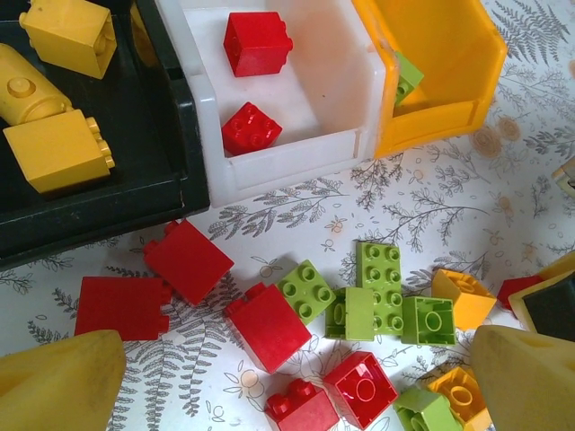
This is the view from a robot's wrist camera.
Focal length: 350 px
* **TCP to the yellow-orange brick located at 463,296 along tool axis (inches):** 4.9
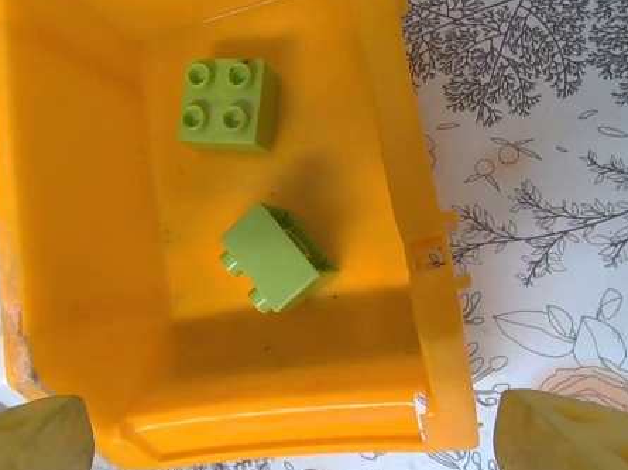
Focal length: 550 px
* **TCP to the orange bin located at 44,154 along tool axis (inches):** 3.7
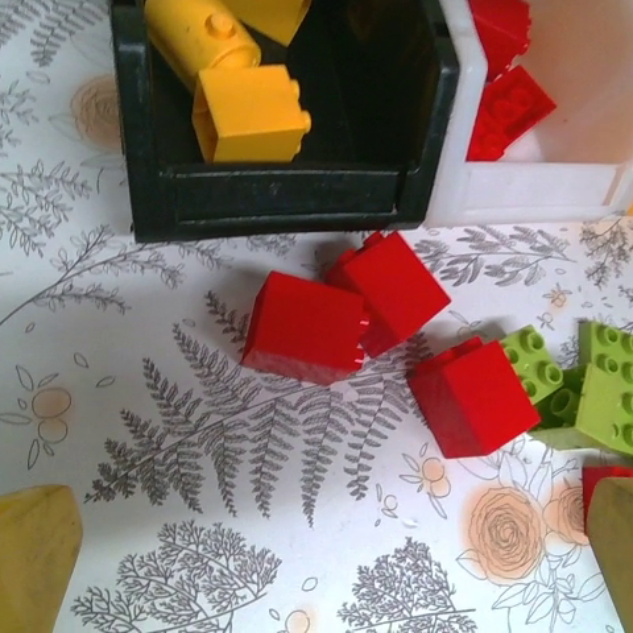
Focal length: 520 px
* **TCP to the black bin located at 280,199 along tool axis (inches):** 5.1
